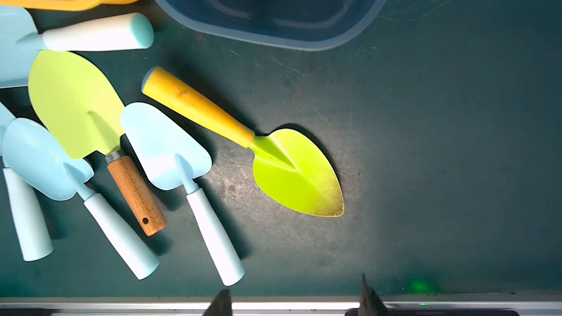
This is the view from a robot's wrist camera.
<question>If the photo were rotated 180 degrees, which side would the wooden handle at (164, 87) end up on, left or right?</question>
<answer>right</answer>
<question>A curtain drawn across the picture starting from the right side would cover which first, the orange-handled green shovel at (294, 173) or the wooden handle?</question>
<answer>the orange-handled green shovel</answer>
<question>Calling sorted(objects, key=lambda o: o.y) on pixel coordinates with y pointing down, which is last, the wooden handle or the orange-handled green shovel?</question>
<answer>the orange-handled green shovel</answer>
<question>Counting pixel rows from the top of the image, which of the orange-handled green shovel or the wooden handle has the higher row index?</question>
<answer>the orange-handled green shovel</answer>
